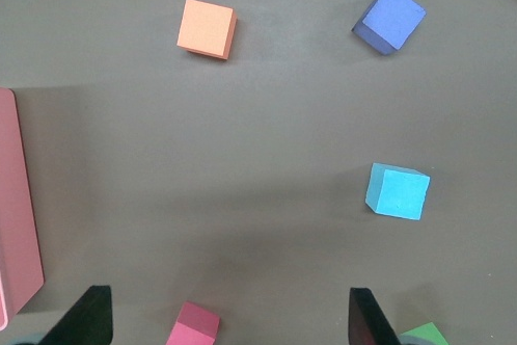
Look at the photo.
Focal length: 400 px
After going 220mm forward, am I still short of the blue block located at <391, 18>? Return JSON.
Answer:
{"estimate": true}
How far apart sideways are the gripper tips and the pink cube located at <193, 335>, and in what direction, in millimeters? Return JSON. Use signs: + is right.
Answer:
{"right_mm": -77}
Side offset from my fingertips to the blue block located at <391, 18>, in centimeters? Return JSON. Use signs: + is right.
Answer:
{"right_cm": 17.6}
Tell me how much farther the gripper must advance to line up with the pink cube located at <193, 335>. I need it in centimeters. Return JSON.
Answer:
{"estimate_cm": 36.0}
